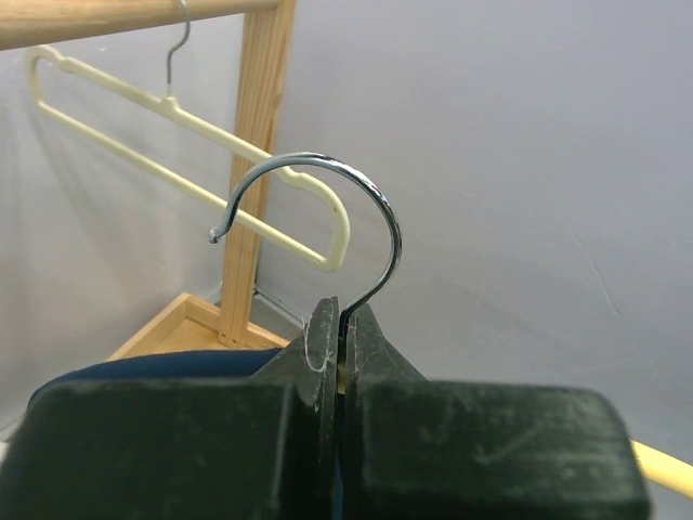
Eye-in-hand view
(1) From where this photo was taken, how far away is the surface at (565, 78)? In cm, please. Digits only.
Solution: 45.2
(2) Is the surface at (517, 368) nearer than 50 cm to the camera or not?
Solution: No.
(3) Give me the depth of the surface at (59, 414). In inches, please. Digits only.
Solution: 1.3
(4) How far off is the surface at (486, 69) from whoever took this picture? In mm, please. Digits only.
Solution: 491
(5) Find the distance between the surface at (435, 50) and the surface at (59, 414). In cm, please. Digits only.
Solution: 56.7
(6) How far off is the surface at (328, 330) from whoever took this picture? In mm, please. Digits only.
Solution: 112
